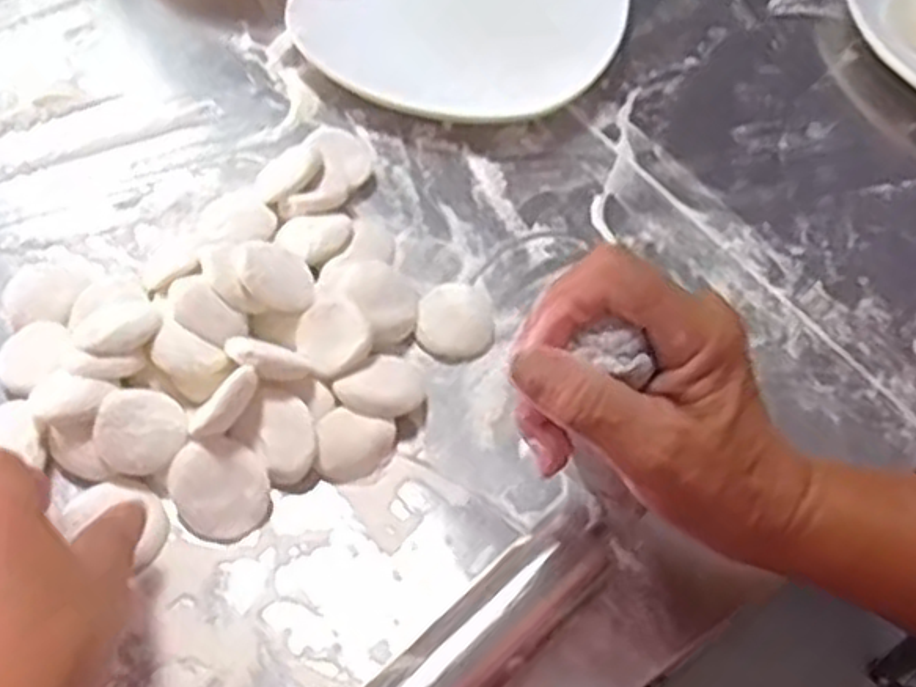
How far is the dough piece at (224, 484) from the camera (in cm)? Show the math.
Edges: (165, 486), (271, 486)
Actual span ≈ 4.5 cm
Span in the image = 271 - 165 = 106 px
Focal length ≈ 990 px
Distance from the camera = focal length × actual span / span in the image = 990 × 4.5 / 106 = 42.0 cm
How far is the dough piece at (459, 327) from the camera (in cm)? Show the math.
Edges: (454, 281), (454, 363)
Actual span ≈ 3.8 cm
Span in the image = 363 - 281 = 82 px
Distance from the camera = focal length × actual span / span in the image = 990 × 3.8 / 82 = 45.9 cm
